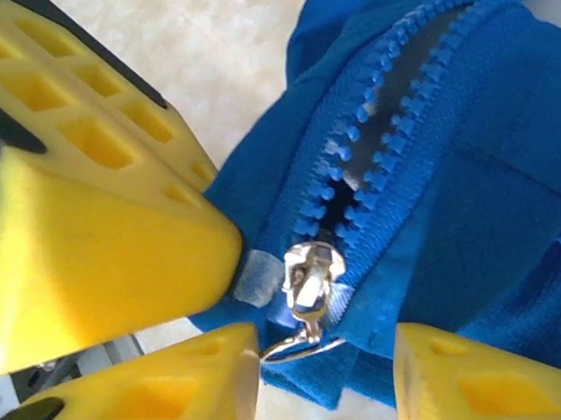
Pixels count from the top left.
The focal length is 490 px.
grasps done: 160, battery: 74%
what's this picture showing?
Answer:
A close-up of yellow gripper fingers next to a partly open zipper on a blue fabric item.
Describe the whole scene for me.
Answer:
A blue fabric item with a chunky blue-toothed zipper lies on a pale surface, and the zipper is partly open. A shiny metal slider with a ring sits at the lower end of the opening. Yellow gripper parts with recessed pockets come in from the left and bottom of the view.
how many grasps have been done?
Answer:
160 grasps have been done.
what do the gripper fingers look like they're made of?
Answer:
Molded plastic or rubber
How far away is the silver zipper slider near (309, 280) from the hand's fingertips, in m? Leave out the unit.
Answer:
0.019
